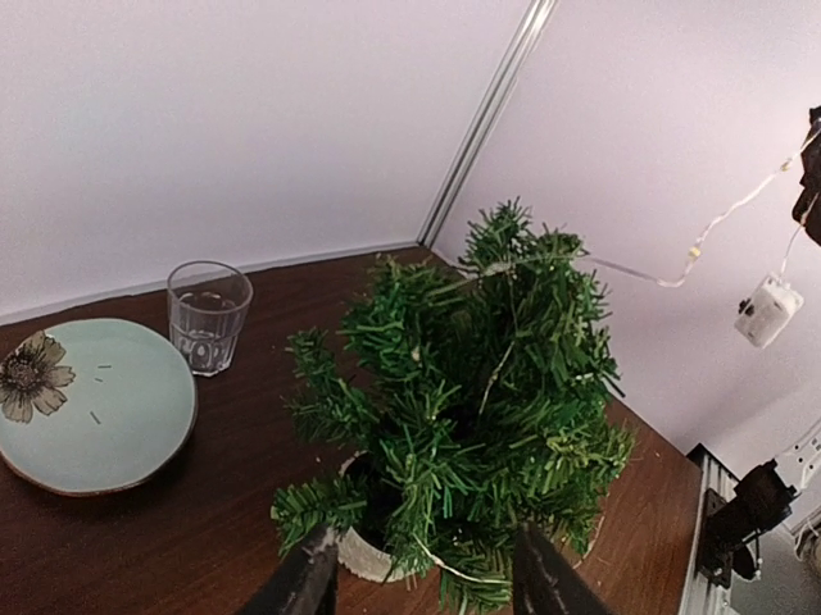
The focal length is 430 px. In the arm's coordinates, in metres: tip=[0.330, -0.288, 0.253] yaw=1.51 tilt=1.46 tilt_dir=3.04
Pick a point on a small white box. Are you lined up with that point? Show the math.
Small white box: pixel (774, 304)
Where the gripper would land if it went straight down: below the picture
Offset right in the picture ≈ 0.109 m
Offset up in the picture ≈ 0.059 m
Picture right, in the arm's axes = (cos(yaw), sin(yaw)) = (cos(1.51), sin(1.51)) = (0.061, 0.998)
Picture up, in the arm's axes = (-sin(yaw), cos(yaw)) = (-0.998, 0.061)
Move = offset right × picture right + offset up × picture up = 0.109 × (0.061, 0.998) + 0.059 × (-0.998, 0.061) = (-0.052, 0.112) m
New position = tip + move = (0.330, -0.288) + (-0.052, 0.112) = (0.278, -0.176) m
Length of the move = √((-0.052)² + 0.112²) = 0.123 m
Lined up (within 0.02 m)? 0.123 ≥ 0.02, so no
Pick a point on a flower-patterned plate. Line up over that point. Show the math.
Flower-patterned plate: pixel (98, 393)
Where the gripper would land if it went straight down: below the picture
Offset right in the picture ≈ -0.226 m
Offset up in the picture ≈ 0.174 m
Picture right, in the arm's axes = (cos(yaw), sin(yaw)) = (cos(1.51), sin(1.51)) = (0.061, 0.998)
Picture up, in the arm's axes = (-sin(yaw), cos(yaw)) = (-0.998, 0.061)
Move = offset right × picture right + offset up × picture up = -0.226 × (0.061, 0.998) + 0.174 × (-0.998, 0.061) = (-0.187, -0.215) m
New position = tip + move = (0.330, -0.288) + (-0.187, -0.215) = (0.143, -0.503) m
Length of the move = √((-0.187)² + (-0.215)²) = 0.285 m
Lined up before the move (within 0.02 m)? 0.285 ≥ 0.02, so no
